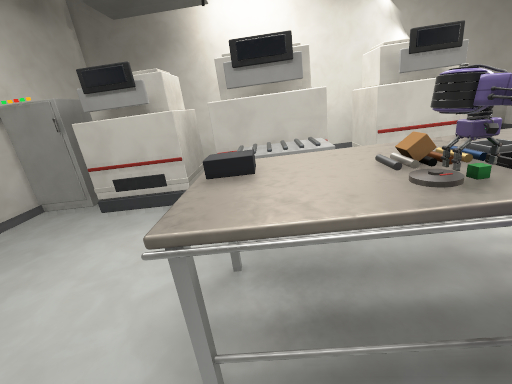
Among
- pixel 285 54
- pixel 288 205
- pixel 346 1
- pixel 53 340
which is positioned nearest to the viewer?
pixel 288 205

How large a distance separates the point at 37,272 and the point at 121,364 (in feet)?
5.247

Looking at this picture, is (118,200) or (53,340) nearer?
(53,340)

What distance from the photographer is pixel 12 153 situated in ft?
11.690

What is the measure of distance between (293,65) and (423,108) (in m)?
1.830

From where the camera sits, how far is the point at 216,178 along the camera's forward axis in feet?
4.254

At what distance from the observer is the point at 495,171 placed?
88.8cm

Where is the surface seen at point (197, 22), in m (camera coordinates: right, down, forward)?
(-1.168, -3.385, 4.947)

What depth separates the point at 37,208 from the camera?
3815mm

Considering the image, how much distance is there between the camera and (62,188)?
3.759 meters

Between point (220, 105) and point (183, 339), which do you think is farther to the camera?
point (220, 105)

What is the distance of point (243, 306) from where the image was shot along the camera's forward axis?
5.013 feet

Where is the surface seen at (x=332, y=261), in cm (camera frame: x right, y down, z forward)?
(56.6, 51.4, 183.3)

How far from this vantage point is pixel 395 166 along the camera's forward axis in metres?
1.033

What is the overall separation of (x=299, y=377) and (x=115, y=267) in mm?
1754

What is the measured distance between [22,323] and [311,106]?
322.4cm

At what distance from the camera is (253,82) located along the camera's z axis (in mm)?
2881

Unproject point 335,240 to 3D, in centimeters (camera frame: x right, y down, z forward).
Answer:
(22.8, 13.9, 71.0)

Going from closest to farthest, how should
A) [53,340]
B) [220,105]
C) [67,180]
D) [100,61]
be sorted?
[53,340] < [220,105] < [67,180] < [100,61]

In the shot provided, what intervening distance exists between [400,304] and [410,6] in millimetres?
5785

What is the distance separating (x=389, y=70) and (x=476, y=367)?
132.27 inches

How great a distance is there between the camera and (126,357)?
4.258 feet

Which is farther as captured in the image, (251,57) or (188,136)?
(188,136)
